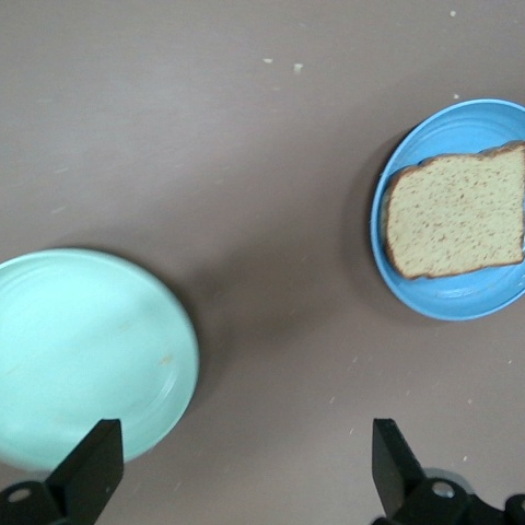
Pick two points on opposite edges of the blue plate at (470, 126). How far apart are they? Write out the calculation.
Physical span ≈ 19.7 cm
Edges: (419, 312), (522, 107)
Apparent span = √((522 - 419)² + (312 - 107)²) = 229 px
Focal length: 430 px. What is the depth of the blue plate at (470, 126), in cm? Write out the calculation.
Depth = focal length · physical span / apparent span = 430 · 19.7 / 229 = 37.0 cm
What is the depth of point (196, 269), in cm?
36.7
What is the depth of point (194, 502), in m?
0.429
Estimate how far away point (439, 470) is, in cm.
47.8
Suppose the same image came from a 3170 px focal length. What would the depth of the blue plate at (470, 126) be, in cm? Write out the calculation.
Depth = focal length · physical span / apparent span = 3170 · 19.7 / 229 = 272.7 cm
